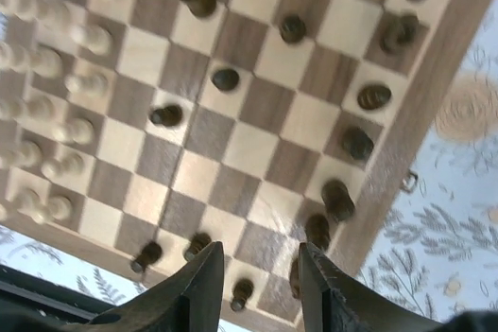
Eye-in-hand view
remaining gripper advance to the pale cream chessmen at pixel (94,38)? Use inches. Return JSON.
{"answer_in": 5.6}
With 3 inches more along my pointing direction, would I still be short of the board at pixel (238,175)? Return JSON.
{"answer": true}
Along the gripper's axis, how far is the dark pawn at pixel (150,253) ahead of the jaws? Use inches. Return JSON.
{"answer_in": 2.4}
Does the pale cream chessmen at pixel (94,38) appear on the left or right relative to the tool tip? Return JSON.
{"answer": "left"}
